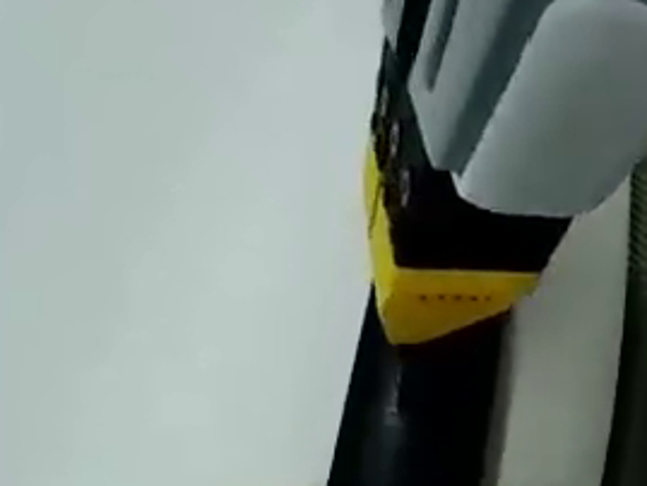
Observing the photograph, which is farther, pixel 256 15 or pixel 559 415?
pixel 256 15

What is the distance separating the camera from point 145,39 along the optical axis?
0.24m

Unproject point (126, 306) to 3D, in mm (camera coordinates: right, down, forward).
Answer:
(-68, 21, 165)

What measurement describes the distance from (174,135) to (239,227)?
0.185ft

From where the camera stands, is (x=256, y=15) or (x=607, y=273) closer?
(x=607, y=273)

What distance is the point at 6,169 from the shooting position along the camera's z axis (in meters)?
0.21

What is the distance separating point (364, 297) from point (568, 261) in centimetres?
6.8

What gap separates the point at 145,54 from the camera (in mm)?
231

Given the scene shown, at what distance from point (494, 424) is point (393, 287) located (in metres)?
0.07

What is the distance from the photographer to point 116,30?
9.71 inches

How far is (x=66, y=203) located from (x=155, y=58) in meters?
0.08

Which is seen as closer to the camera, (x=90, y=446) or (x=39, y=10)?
(x=90, y=446)

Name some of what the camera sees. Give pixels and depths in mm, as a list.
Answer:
- black remote control (407, 463): 120 mm
- white bench (39, 234): 186 mm

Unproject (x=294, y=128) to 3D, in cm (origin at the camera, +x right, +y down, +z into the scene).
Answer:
(-1.2, -4.4, 19.2)

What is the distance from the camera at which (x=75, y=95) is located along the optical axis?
0.23 meters

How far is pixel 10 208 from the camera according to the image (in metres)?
0.20

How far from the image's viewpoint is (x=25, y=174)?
0.20 meters

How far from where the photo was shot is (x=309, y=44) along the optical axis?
21.7cm
